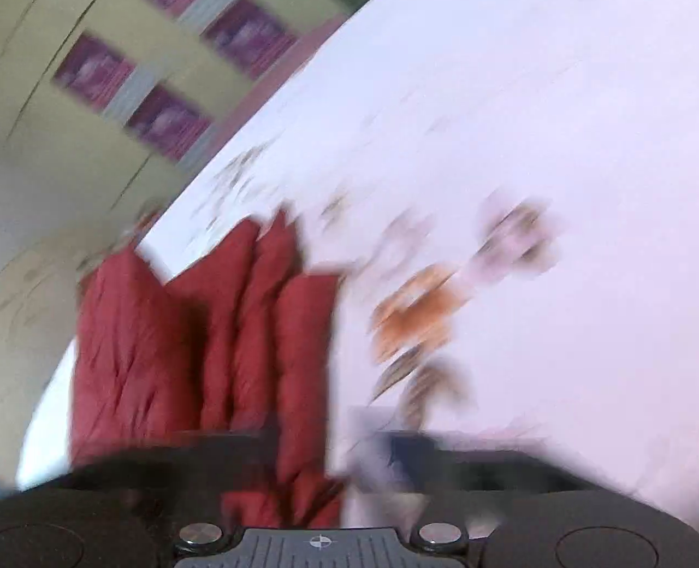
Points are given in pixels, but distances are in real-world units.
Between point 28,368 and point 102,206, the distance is 155 cm.
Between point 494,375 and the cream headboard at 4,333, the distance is 200 cm.
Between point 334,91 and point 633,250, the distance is 46 cm.
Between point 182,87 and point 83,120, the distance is 71 cm.
